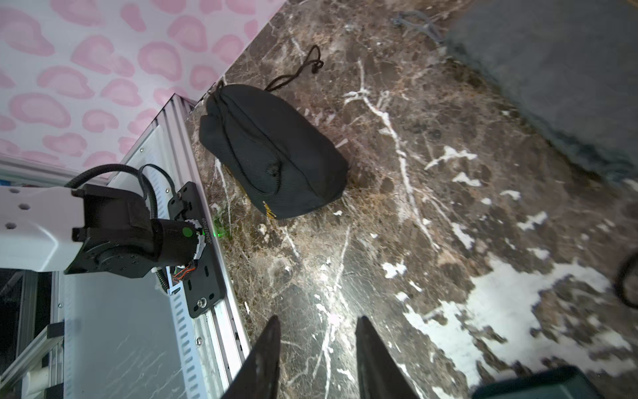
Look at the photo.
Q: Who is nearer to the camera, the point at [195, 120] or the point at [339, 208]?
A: the point at [339, 208]
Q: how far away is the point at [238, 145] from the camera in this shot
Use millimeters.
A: 224mm
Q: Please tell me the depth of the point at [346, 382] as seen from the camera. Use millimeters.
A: 225mm
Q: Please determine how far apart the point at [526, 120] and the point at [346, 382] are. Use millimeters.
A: 283mm
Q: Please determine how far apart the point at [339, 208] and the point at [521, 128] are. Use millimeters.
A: 180mm
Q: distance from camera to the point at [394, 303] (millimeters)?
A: 218mm
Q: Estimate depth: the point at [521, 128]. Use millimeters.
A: 196mm
